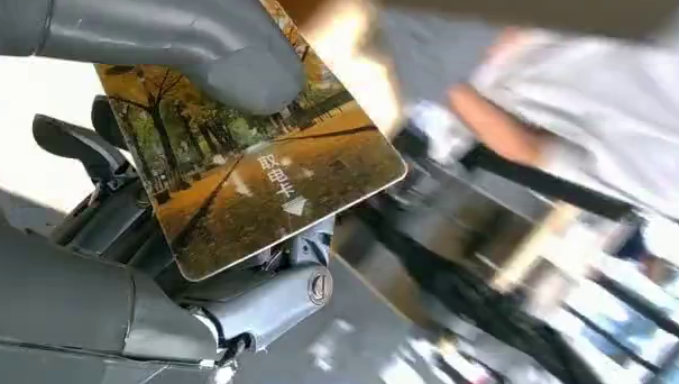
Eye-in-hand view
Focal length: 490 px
[INFO] distance from camera to the spot at pixel x=547, y=221: 248.5 cm
[INFO] farther target (the spot at pixel x=246, y=134, the spot at pixel x=333, y=2): the spot at pixel x=333, y=2
[INFO] the spot at pixel x=26, y=121 z-depth: 25.8 cm
[INFO] Euclidean the spot at pixel x=547, y=221–the spot at pixel x=246, y=134: 257.5 cm
[INFO] sensor-to-spot at pixel x=301, y=8 distance: 20.2 cm
[INFO] 3D distance between the spot at pixel x=301, y=8 and the spot at pixel x=26, y=121: 17.6 cm
